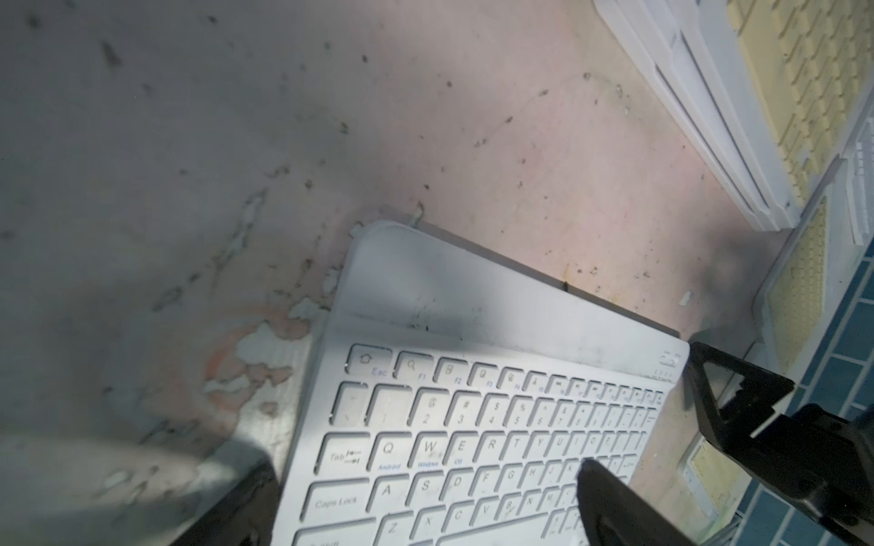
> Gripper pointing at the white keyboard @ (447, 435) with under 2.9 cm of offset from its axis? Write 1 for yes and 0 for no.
1
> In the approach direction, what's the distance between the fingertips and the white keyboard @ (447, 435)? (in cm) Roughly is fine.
I'd say 2 cm.
